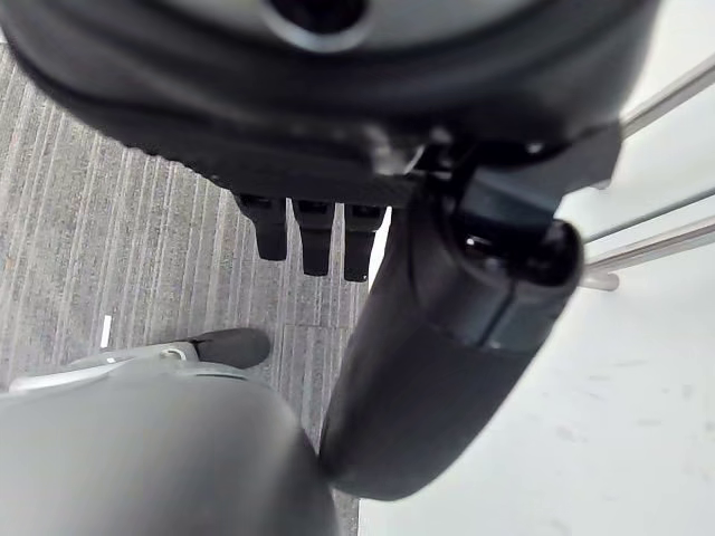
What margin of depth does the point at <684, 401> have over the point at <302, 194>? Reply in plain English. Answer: I'd say 87 millimeters.
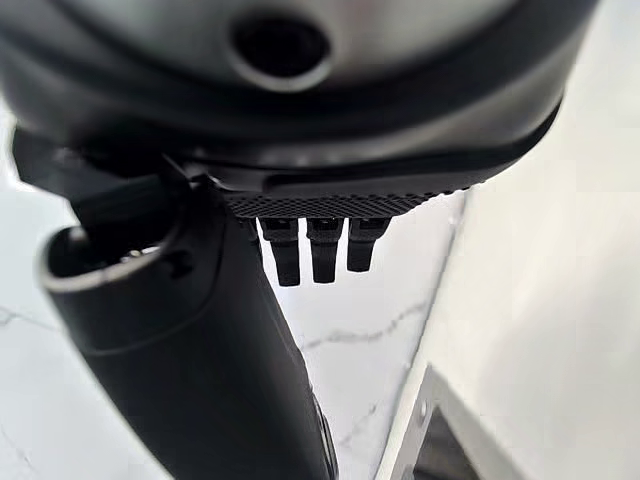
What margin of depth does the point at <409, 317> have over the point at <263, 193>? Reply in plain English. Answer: I'd say 411 millimeters.
